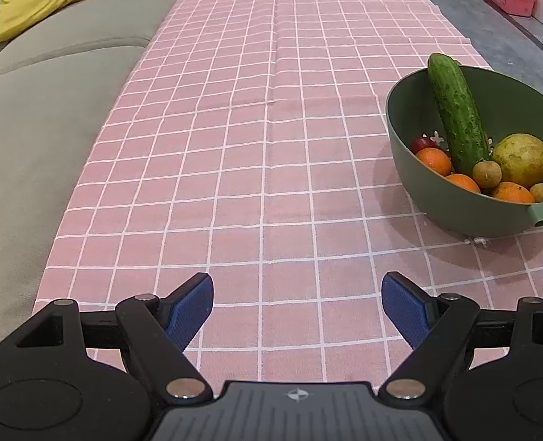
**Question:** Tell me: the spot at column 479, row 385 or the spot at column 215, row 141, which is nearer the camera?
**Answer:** the spot at column 479, row 385

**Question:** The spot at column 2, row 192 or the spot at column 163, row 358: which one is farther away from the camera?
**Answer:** the spot at column 2, row 192

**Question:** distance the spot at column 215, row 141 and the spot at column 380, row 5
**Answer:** roughly 49.6 centimeters

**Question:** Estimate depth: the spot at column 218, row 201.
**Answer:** roughly 36.5 centimeters

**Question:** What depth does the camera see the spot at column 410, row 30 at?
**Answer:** roughly 55.9 centimeters

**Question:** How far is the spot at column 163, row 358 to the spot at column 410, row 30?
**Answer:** roughly 65.8 centimeters

